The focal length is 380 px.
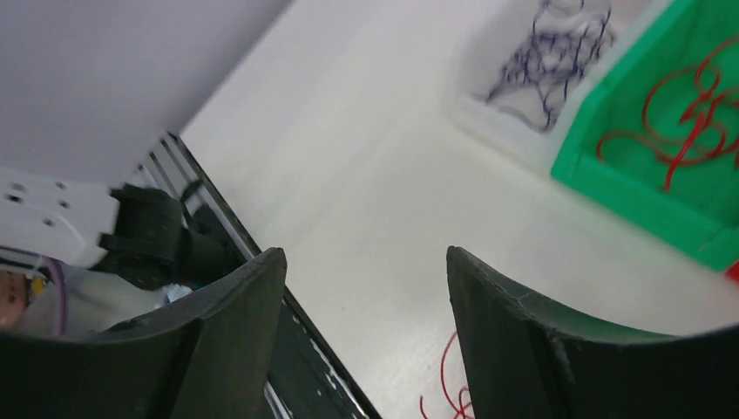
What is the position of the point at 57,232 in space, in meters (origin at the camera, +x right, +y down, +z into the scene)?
(-0.247, 0.017, 0.298)

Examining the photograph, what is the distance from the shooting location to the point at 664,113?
29.6 centimetres

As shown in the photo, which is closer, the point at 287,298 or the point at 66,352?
the point at 66,352

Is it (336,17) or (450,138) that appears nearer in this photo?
(450,138)

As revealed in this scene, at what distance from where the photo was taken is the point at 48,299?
2.003 feet

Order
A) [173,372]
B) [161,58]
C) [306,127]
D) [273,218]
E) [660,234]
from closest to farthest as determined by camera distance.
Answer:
[173,372] → [660,234] → [273,218] → [306,127] → [161,58]

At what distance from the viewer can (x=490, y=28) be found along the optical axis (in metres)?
0.33

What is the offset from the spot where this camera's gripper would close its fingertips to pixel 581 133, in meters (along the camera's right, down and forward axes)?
(0.153, -0.072, 0.114)

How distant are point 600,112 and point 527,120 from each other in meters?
0.09

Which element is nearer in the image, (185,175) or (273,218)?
(273,218)

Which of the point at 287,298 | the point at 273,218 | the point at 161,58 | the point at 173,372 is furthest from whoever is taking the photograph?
the point at 161,58

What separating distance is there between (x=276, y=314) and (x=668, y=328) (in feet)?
0.87

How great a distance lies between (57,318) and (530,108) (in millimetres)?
721

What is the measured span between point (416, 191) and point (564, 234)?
138mm

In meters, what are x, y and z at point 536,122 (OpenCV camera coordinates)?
(0.154, -0.080, 0.341)

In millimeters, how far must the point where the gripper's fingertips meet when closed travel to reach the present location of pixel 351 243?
242

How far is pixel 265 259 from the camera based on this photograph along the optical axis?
0.12 metres

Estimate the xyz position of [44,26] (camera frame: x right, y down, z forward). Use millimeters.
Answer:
(-415, -236, 481)

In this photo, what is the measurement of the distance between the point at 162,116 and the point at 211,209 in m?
0.24

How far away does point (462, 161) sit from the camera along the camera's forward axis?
366 millimetres

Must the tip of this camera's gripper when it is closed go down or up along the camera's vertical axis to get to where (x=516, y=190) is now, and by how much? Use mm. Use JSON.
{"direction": "up", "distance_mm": 35}

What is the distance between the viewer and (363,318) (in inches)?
13.94

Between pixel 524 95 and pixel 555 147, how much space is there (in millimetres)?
96

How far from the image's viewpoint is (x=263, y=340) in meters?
0.12

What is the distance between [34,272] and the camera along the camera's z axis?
58.7cm

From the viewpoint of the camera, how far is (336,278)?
0.38 metres

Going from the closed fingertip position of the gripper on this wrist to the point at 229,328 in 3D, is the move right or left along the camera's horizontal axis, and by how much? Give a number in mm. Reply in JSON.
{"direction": "left", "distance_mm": 32}
